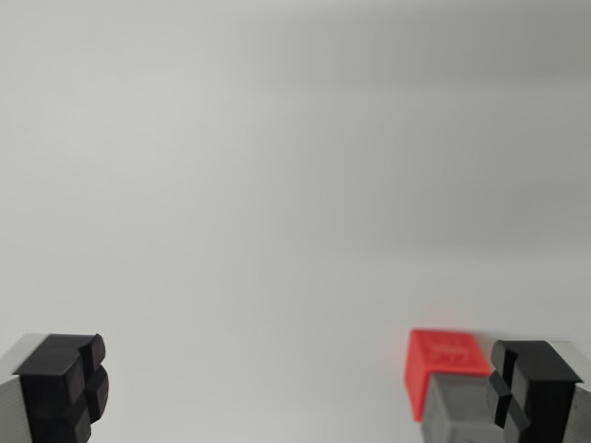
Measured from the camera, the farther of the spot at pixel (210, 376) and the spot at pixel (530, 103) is the spot at pixel (210, 376).
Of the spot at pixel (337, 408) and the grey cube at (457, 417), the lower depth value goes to the grey cube at (457, 417).
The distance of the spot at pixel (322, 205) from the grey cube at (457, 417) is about 18.5 cm.
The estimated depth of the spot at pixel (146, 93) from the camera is 37.5 cm.
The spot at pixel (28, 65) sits 37.3 cm from the camera.
